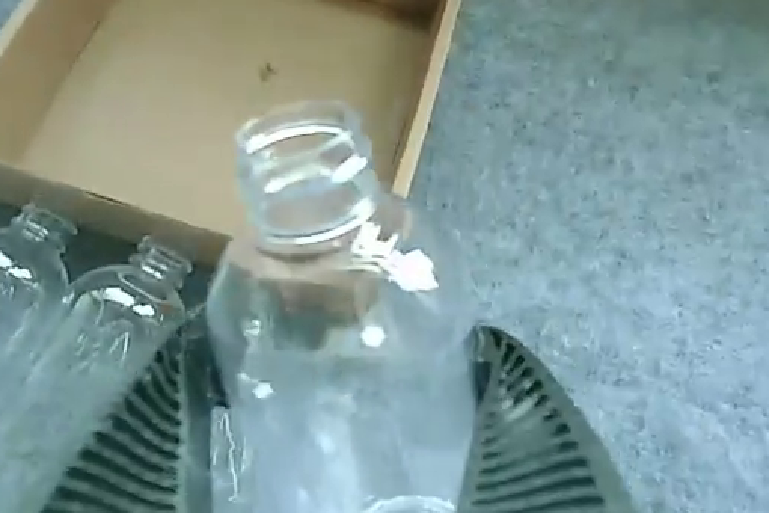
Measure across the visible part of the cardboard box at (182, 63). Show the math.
Physical size ≈ 15.2 cm
Endpoints: (11, 17), (426, 130)
Size in pixels = √((426 - 11)² + (130 - 17)²) = 430 px
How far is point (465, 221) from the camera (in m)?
0.27
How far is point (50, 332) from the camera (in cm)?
23.3
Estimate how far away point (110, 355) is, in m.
0.23
